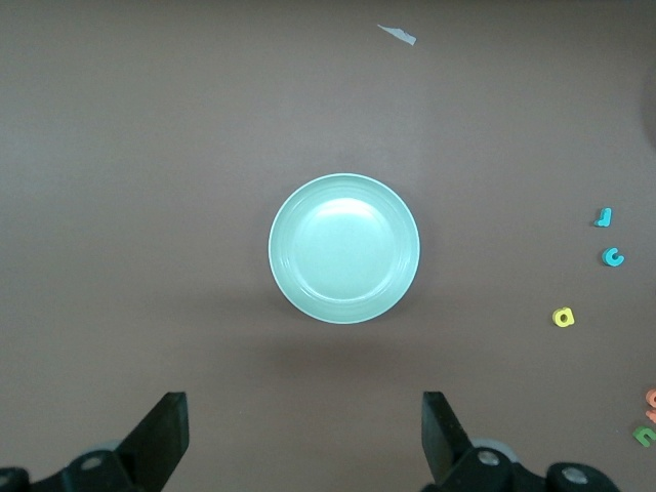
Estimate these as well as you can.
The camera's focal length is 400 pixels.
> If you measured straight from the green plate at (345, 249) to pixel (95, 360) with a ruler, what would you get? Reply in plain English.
Around 391 mm, point to point.
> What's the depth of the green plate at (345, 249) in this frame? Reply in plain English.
It's roughly 540 mm from the lens.
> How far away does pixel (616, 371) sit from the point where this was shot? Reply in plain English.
It's roughly 554 mm from the lens.
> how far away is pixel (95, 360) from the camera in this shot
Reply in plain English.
It's 564 mm away.
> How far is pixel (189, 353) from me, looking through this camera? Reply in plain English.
About 561 mm.
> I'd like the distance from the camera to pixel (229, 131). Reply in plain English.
Depth: 536 mm.
